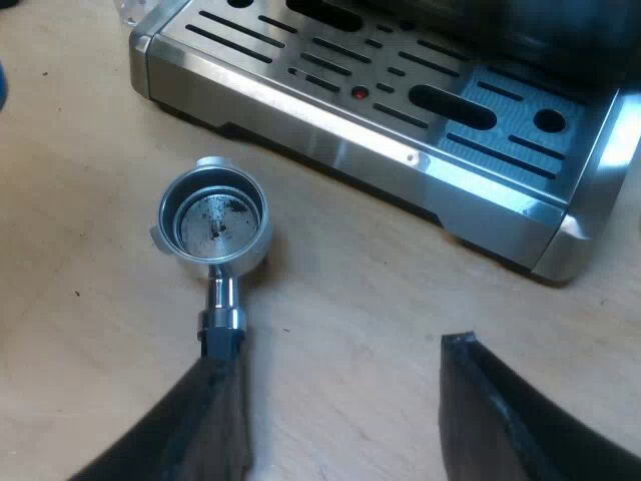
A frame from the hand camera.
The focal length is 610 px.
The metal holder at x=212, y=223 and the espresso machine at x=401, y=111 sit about 13 cm from each other.
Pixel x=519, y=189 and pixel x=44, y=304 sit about 29 cm from each other.
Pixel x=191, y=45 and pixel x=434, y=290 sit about 22 cm from each other.
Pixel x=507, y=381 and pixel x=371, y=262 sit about 29 cm from each other.
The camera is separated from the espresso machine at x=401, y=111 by 37 cm.
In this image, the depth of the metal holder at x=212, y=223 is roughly 35 cm.
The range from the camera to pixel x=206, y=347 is 32 cm.
